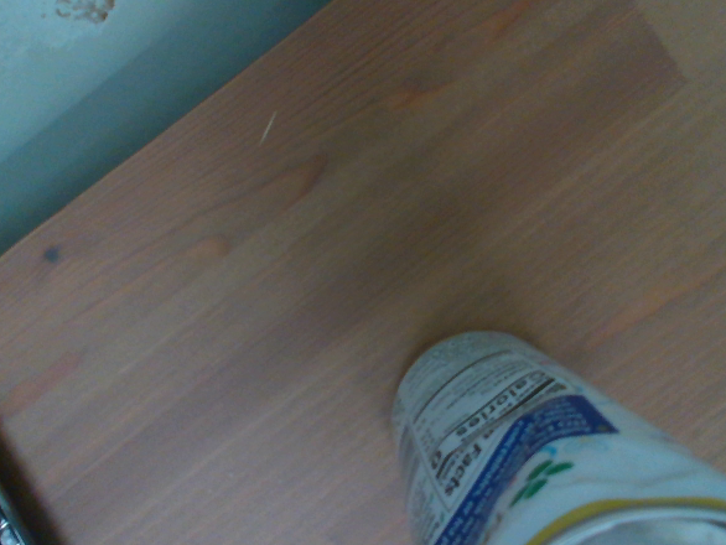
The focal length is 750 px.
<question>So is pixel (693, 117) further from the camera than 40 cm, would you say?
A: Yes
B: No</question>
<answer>B</answer>
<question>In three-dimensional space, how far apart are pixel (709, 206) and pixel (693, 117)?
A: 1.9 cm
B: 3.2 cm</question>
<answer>B</answer>
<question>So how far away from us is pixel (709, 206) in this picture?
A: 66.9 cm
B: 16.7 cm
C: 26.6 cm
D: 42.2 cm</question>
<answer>C</answer>
